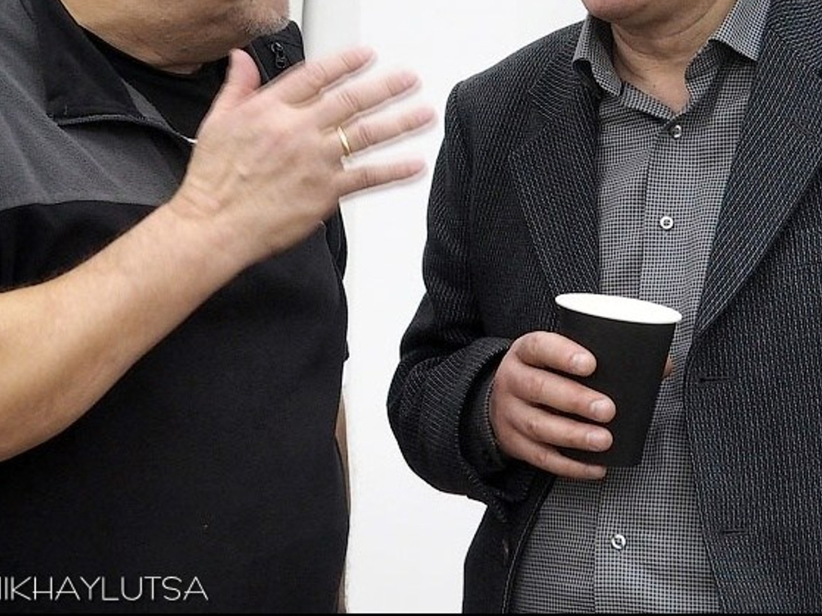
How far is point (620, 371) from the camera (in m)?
1.31
